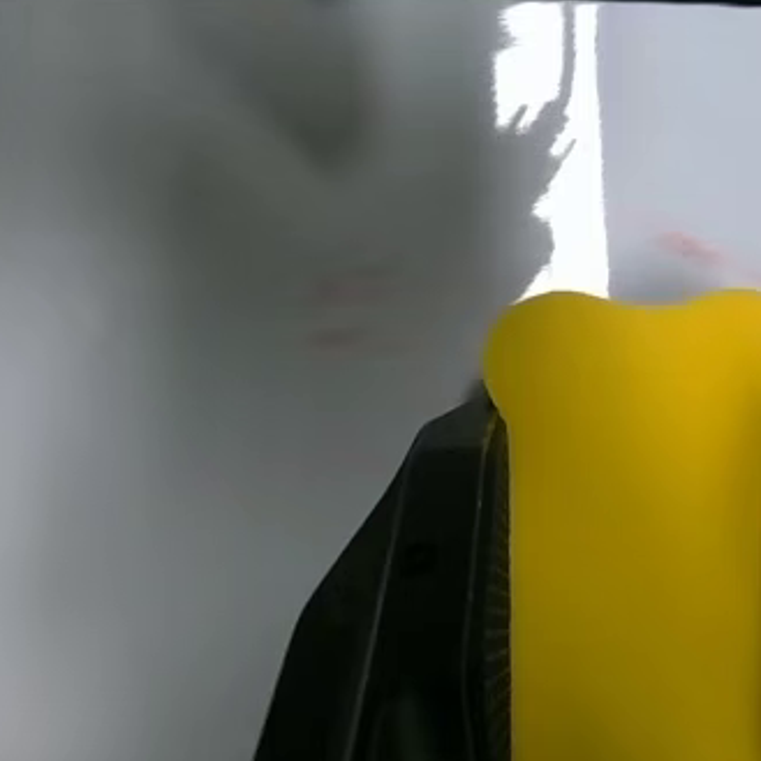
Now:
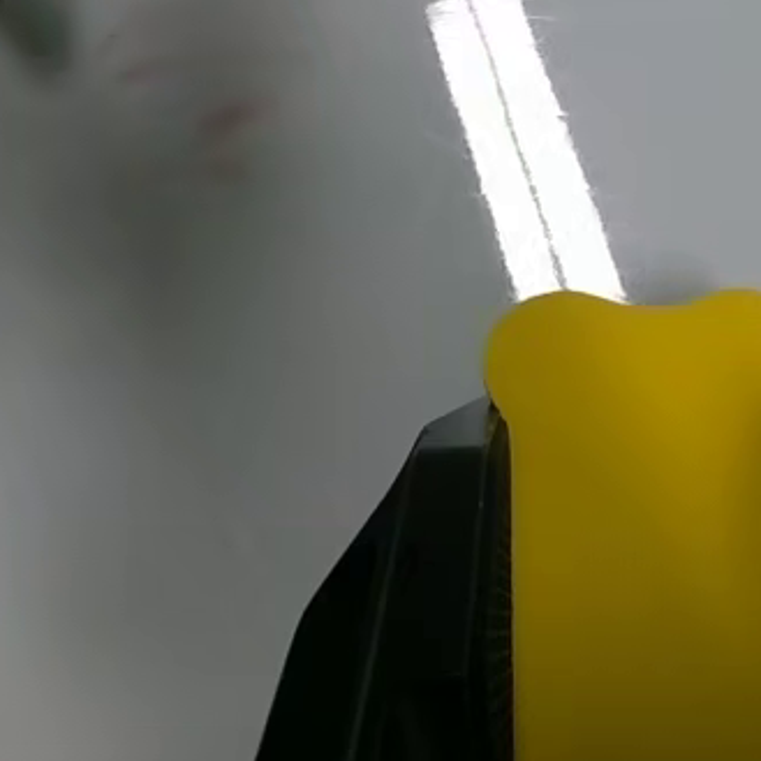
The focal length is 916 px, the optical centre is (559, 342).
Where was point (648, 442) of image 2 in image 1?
moved
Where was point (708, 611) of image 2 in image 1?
moved
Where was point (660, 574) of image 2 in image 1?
moved
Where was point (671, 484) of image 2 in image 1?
moved
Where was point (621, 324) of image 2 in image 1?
moved
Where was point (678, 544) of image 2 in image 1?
moved
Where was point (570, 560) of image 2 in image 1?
moved
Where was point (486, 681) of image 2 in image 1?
on the gripper
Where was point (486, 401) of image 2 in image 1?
on the gripper
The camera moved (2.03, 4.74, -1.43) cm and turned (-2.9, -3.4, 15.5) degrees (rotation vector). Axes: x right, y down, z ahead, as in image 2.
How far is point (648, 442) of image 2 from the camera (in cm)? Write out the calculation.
Match in image 1: it moved, so can't triangulate
Estimated depth ≈ 8.8 cm
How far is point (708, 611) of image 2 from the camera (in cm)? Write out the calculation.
Match in image 1: it moved, so can't triangulate
Estimated depth ≈ 8.1 cm
